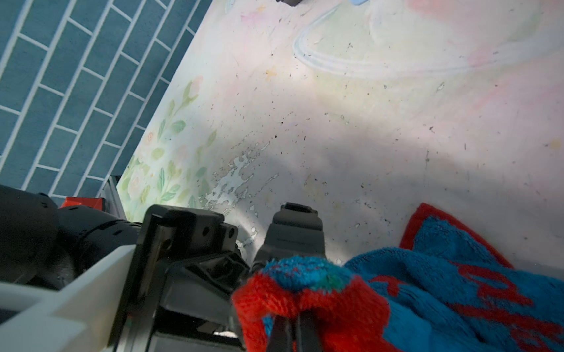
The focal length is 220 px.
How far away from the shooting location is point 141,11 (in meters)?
0.471

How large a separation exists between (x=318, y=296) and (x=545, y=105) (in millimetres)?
208

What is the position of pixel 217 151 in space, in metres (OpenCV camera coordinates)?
(-0.101, -0.035, 0.354)

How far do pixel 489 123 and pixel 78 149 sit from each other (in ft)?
2.336

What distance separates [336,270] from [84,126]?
24.99 inches

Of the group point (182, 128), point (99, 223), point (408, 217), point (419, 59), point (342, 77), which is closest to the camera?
point (99, 223)

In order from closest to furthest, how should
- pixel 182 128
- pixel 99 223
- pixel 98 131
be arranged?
pixel 99 223
pixel 182 128
pixel 98 131

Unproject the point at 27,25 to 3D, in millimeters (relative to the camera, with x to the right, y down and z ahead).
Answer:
(-426, -234, 394)

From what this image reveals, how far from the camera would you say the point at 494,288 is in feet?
0.393

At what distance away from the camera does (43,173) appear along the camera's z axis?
50.2cm

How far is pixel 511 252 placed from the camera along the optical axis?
0.142m

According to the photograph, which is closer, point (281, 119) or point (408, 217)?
point (408, 217)

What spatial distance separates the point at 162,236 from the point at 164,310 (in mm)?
35

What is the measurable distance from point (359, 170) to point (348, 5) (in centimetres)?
19.7

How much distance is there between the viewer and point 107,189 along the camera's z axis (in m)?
0.574

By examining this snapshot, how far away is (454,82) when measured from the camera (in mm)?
187

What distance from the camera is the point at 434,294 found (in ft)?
0.434

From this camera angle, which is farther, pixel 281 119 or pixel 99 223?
pixel 281 119

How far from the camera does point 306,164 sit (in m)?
0.251

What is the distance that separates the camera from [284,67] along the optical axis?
0.312 meters

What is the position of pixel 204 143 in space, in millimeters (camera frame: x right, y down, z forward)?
(-128, -51, 379)

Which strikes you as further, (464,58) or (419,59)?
(419,59)

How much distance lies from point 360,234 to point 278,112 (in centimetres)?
17.6
